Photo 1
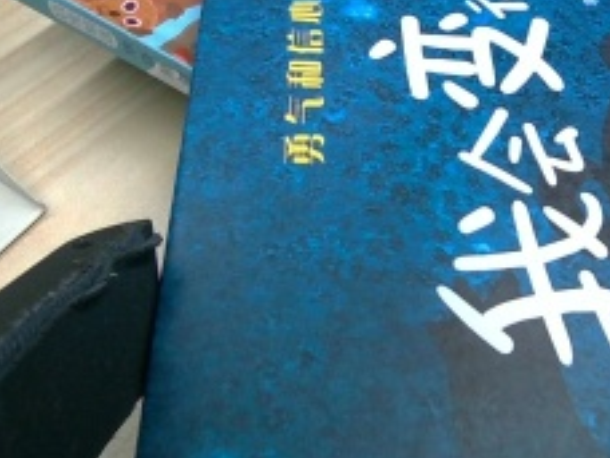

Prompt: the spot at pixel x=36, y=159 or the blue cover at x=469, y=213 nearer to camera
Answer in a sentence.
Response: The blue cover at x=469, y=213 is nearer.

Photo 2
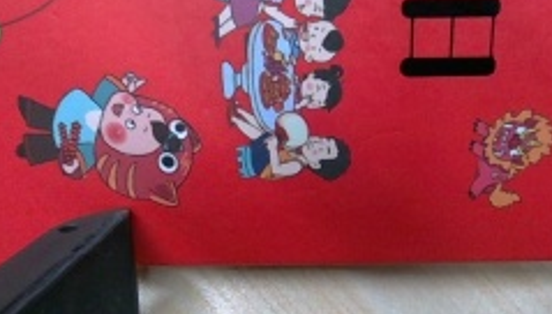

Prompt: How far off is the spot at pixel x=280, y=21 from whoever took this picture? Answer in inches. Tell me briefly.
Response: Depth: 3.0 inches.

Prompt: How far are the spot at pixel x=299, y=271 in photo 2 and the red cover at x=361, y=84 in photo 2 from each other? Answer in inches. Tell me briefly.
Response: Straight line: 1.6 inches.

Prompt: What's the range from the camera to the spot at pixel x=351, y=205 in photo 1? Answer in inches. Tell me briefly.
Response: 3.6 inches or so.

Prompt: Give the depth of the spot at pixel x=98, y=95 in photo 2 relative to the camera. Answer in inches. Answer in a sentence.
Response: The camera is 3.3 inches from the spot at pixel x=98, y=95 in photo 2.

